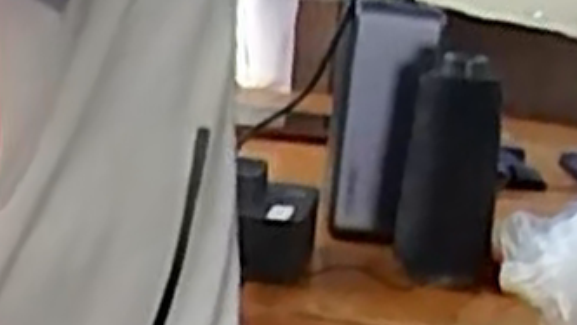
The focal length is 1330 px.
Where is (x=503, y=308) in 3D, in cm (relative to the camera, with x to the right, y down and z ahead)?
(10.6, 7.2, 65.2)

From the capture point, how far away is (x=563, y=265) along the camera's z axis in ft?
1.967

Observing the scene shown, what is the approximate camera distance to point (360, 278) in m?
0.685

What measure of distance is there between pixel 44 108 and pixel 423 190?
17.99 inches

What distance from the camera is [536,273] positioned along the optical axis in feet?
1.992

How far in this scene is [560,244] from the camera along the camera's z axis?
609mm

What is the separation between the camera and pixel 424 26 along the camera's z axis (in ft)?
2.372

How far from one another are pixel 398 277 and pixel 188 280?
1.310 feet

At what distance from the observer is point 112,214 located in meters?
0.256

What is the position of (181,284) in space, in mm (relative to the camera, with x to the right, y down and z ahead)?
(-22, 25, 281)

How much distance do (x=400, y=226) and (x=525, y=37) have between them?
69.3cm

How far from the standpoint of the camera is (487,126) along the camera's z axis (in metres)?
0.662

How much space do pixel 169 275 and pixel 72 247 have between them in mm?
32

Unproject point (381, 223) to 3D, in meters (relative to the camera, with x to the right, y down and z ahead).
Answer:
(0.050, 0.033, 0.715)

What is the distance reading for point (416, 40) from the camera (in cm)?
72.3

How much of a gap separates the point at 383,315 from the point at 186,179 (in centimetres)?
35.8

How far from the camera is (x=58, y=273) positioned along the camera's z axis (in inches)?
9.80
